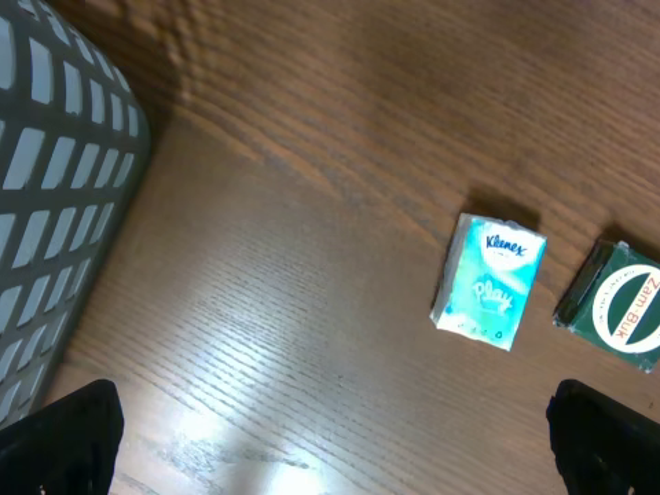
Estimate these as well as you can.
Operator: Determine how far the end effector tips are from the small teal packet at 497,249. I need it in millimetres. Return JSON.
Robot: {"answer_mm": 208}
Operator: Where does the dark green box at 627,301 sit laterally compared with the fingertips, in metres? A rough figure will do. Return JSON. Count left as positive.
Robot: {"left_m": -0.19}
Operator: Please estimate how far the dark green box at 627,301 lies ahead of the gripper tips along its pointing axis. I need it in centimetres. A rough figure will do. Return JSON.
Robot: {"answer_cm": 16}
